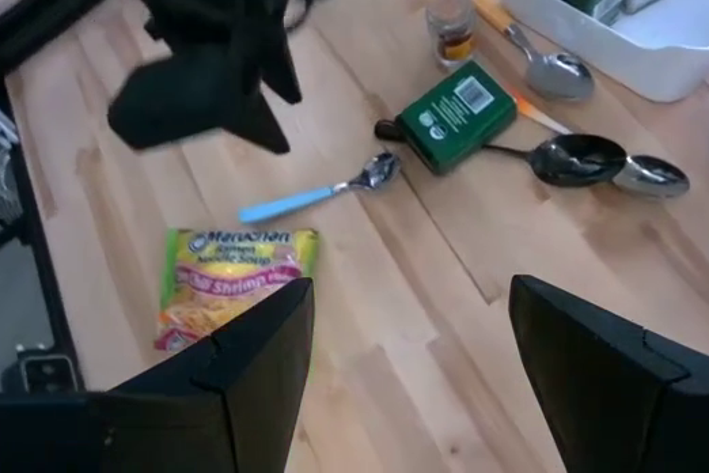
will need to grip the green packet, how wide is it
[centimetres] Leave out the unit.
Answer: 8.2
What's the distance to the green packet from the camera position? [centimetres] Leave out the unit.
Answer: 35.1
